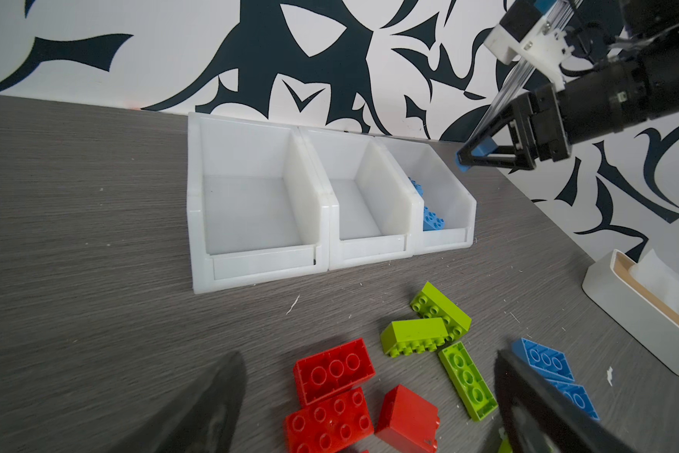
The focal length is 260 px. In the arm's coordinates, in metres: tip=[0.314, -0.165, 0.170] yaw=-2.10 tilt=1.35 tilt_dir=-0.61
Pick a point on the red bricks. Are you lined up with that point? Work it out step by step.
Red bricks: pixel (329, 391)
Spot straight below the gripper: (296, 451)
Gap right in the image ≈ 0.020 m
Gap up in the image ≈ 0.036 m
Image right, in the arm's axes = (cos(yaw), sin(yaw)) = (cos(-2.10), sin(-2.10)) = (-0.505, -0.863)
Image up, in the arm's axes = (-sin(yaw), cos(yaw)) = (0.863, -0.505)
Move = gap right * image right + gap up * image up = 0.020 * (-0.505, -0.863) + 0.036 * (0.863, -0.505) = (0.021, -0.035) m
Goal = tip + move = (0.314, -0.165) + (0.021, -0.035) = (0.335, -0.200) m
Length of the move = sqrt(0.021^2 + (-0.035)^2) = 0.041 m
Lined up (within 0.02 m)? 0.041 >= 0.02, so no
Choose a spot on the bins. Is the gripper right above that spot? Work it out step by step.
Bins: pixel (260, 274)
Spot straight below the gripper: (296, 451)
Gap right in the image ≈ -0.059 m
Gap up in the image ≈ 0.113 m
Image right, in the arm's axes = (cos(yaw), sin(yaw)) = (cos(-2.10), sin(-2.10)) = (-0.505, -0.863)
Image up, in the arm's axes = (-sin(yaw), cos(yaw)) = (0.863, -0.505)
Move = gap right * image right + gap up * image up = -0.059 * (-0.505, -0.863) + 0.113 * (0.863, -0.505) = (0.127, -0.006) m
Goal = tip + move = (0.314, -0.165) + (0.127, -0.006) = (0.441, -0.171) m
Length of the move = sqrt(0.127^2 + (-0.006)^2) = 0.127 m
Lined up (within 0.02 m)? 0.127 >= 0.02, so no
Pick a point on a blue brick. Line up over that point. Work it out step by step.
Blue brick: pixel (482, 150)
Spot straight below the gripper: (296, 451)
Gap right in the image ≈ 0.138 m
Gap up in the image ≈ 0.229 m
Image right, in the arm's axes = (cos(yaw), sin(yaw)) = (cos(-2.10), sin(-2.10)) = (-0.505, -0.863)
Image up, in the arm's axes = (-sin(yaw), cos(yaw)) = (0.863, -0.505)
Move = gap right * image right + gap up * image up = 0.138 * (-0.505, -0.863) + 0.229 * (0.863, -0.505) = (0.128, -0.235) m
Goal = tip + move = (0.314, -0.165) + (0.128, -0.235) = (0.442, -0.400) m
Length of the move = sqrt(0.128^2 + (-0.235)^2) = 0.268 m
Already lined up (within 0.02 m)? 0.268 >= 0.02, so no
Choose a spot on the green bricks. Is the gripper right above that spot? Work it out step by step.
Green bricks: pixel (427, 331)
Spot straight below the gripper: (296, 451)
Gap right in the image ≈ 0.115 m
Gap up in the image ≈ 0.093 m
Image right, in the arm's axes = (cos(yaw), sin(yaw)) = (cos(-2.10), sin(-2.10)) = (-0.505, -0.863)
Image up, in the arm's axes = (-sin(yaw), cos(yaw)) = (0.863, -0.505)
Move = gap right * image right + gap up * image up = 0.115 * (-0.505, -0.863) + 0.093 * (0.863, -0.505) = (0.022, -0.146) m
Goal = tip + move = (0.314, -0.165) + (0.022, -0.146) = (0.336, -0.311) m
Length of the move = sqrt(0.022^2 + (-0.146)^2) = 0.148 m
Lined up (within 0.02 m)? 0.148 >= 0.02, so no
